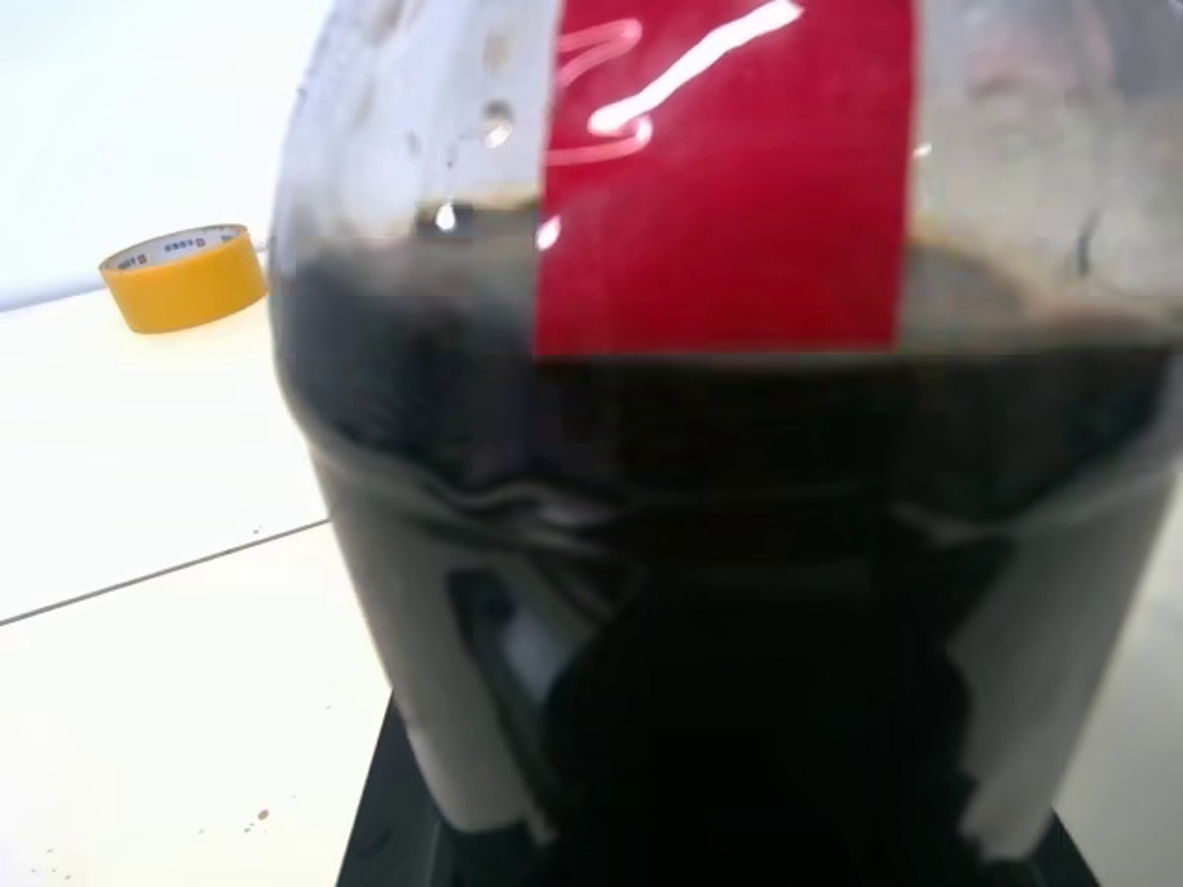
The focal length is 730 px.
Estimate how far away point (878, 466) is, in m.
0.107
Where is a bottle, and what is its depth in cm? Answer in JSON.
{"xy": [723, 464], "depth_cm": 10.1}
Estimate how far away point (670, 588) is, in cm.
8.8
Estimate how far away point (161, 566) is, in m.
0.240
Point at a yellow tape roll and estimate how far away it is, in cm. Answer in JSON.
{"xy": [185, 276], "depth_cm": 40.9}
